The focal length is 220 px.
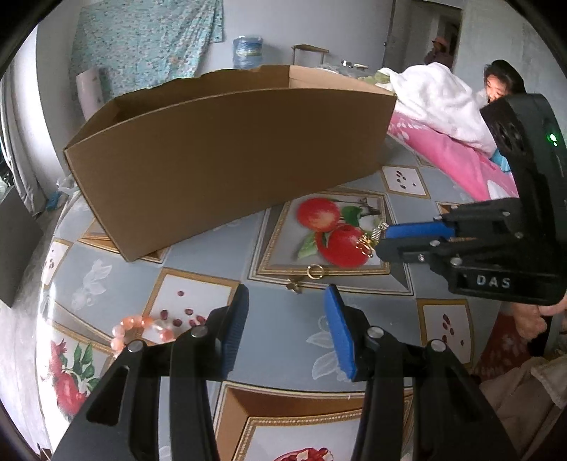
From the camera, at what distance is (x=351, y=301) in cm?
15.1

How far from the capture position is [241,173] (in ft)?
0.532

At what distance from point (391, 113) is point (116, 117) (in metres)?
0.347

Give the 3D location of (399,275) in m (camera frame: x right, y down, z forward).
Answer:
(0.099, 0.031, 0.168)

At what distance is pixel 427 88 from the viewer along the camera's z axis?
384mm

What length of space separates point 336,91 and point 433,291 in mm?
188

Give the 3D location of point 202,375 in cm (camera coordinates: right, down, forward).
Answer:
(-2.7, 4.5, 5.9)

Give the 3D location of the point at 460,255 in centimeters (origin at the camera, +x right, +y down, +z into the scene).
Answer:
(10.0, 0.9, 9.4)

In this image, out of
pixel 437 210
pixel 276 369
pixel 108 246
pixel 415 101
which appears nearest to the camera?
pixel 276 369

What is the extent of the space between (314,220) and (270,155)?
0.073 meters

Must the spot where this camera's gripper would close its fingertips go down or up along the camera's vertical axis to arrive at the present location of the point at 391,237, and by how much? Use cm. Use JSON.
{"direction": "up", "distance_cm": 3.6}

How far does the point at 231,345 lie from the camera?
79 millimetres

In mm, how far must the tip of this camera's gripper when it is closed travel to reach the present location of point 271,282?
30

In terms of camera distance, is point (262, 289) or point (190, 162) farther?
point (262, 289)

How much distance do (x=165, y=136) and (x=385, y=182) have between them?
0.832ft

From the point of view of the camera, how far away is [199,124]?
11.4 centimetres

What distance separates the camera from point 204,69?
4.485ft

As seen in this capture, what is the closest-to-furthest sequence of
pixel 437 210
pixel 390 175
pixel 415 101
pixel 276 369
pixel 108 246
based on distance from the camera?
pixel 276 369 < pixel 108 246 < pixel 437 210 < pixel 390 175 < pixel 415 101

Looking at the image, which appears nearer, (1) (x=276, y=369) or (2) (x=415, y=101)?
(1) (x=276, y=369)

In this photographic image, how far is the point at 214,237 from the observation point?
0.601ft

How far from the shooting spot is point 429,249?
121mm

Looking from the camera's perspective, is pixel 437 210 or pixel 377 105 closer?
pixel 377 105

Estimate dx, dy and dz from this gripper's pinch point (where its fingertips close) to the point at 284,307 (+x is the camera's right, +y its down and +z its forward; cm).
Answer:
(0.1, 1.3, 1.6)

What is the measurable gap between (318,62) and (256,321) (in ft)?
7.993

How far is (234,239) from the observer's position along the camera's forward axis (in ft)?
0.599

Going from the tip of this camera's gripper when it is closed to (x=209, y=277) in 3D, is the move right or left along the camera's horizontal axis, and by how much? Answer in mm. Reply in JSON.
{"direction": "left", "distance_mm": 56}

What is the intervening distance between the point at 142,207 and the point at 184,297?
0.072 metres
